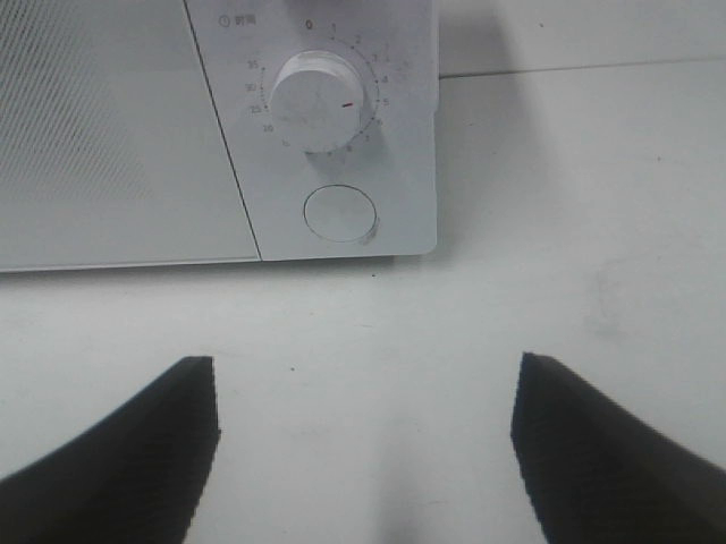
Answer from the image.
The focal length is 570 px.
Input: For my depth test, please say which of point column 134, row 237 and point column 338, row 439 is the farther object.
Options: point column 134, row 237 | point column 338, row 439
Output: point column 134, row 237
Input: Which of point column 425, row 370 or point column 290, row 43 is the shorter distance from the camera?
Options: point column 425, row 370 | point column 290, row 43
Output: point column 290, row 43
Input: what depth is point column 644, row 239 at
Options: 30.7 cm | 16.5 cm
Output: 30.7 cm
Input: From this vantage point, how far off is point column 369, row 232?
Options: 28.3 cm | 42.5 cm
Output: 28.3 cm
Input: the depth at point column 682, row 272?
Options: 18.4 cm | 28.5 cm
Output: 28.5 cm
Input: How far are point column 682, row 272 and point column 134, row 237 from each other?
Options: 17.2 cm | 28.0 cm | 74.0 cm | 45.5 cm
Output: 28.0 cm
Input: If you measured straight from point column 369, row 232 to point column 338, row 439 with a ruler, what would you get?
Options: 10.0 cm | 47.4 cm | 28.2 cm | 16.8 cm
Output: 10.0 cm
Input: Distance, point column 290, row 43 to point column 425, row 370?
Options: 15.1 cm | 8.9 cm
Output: 15.1 cm
